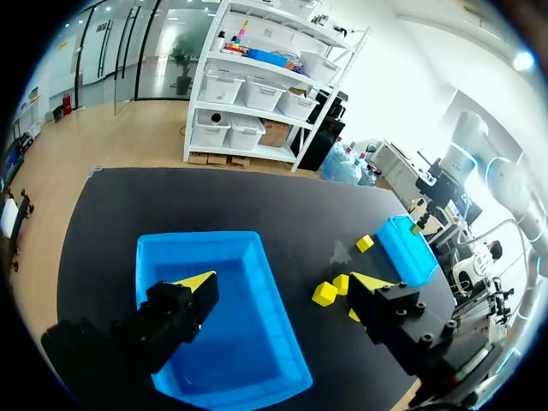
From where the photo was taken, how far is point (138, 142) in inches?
50.83

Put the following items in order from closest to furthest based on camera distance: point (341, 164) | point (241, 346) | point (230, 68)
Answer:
point (241, 346) < point (230, 68) < point (341, 164)

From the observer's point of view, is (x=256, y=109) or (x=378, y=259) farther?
(x=256, y=109)

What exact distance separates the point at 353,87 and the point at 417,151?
190.8 cm

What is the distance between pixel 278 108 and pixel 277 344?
1.68 metres

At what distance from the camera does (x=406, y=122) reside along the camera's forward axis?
2.44 m

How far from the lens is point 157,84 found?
5.819ft

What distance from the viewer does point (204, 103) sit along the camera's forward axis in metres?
1.06

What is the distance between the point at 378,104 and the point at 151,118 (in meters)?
3.20

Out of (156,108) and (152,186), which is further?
(156,108)

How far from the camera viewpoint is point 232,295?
0.24 meters

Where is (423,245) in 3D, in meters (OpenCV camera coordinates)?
(0.483, 0.124, 0.470)

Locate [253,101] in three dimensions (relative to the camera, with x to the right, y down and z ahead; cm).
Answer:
(-22.8, -83.9, 121.2)

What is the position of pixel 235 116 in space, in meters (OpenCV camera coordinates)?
(-0.424, -0.828, 1.428)

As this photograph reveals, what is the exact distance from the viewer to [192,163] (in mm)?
1424

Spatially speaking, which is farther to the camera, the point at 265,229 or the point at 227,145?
the point at 227,145

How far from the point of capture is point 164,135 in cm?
150.9

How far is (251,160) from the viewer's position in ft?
5.77

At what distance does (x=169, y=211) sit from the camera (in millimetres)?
289

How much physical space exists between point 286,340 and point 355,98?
2.75 m

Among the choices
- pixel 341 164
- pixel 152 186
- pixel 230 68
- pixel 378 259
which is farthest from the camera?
pixel 341 164

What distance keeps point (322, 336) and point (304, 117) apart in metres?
1.61

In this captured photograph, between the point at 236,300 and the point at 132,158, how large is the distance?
5.483 ft
